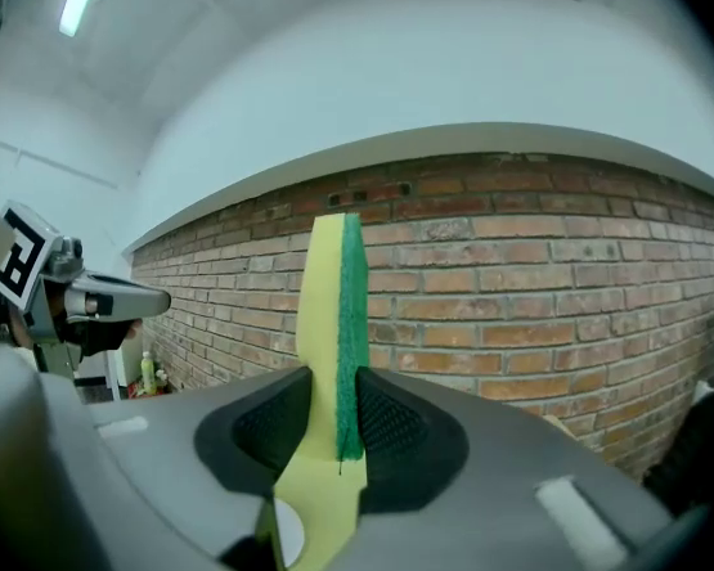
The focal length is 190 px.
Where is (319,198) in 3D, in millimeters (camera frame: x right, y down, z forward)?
(-106, -254, 530)

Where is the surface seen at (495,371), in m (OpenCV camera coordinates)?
(0.297, 0.183, 0.359)

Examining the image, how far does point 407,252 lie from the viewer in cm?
44.4

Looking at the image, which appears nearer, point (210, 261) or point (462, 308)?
point (462, 308)

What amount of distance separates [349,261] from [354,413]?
0.300ft

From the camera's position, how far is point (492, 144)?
32.5 cm

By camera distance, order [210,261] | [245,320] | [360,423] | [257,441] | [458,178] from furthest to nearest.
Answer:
[210,261], [245,320], [458,178], [360,423], [257,441]

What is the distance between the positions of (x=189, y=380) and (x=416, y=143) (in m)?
1.218

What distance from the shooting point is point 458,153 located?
0.411m

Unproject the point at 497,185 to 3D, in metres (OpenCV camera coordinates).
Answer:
(0.339, -0.230, 0.384)

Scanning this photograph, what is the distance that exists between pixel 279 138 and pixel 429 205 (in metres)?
0.434

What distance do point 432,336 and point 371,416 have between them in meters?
0.356

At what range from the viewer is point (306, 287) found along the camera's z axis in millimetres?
119

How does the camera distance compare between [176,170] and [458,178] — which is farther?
[176,170]

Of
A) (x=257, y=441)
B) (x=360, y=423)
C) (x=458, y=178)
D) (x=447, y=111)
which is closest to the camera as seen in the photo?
(x=257, y=441)

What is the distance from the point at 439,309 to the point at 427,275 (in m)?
0.077

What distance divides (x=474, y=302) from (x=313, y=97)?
0.676m

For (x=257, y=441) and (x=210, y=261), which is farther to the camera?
(x=210, y=261)

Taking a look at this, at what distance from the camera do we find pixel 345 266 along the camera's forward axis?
4.77 inches

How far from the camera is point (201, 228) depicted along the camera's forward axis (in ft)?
2.424

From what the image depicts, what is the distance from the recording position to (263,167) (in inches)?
16.98

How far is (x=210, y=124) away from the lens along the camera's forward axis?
0.615m

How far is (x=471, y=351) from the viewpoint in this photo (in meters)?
0.381
